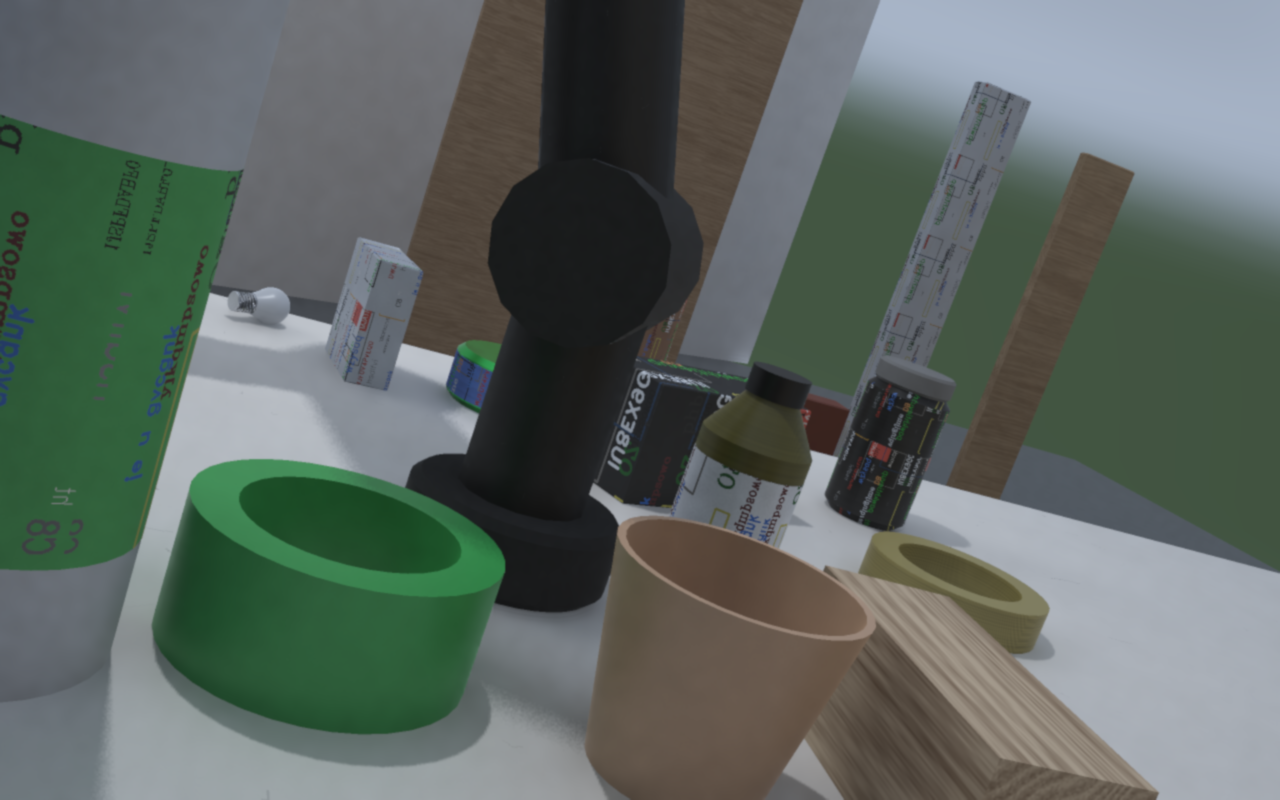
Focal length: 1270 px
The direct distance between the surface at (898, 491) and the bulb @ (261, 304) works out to 451 mm.
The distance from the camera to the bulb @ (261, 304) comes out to 847 mm.
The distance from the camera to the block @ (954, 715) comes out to 413 mm.
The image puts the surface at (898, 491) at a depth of 877 mm.
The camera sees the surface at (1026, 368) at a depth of 3876 mm.
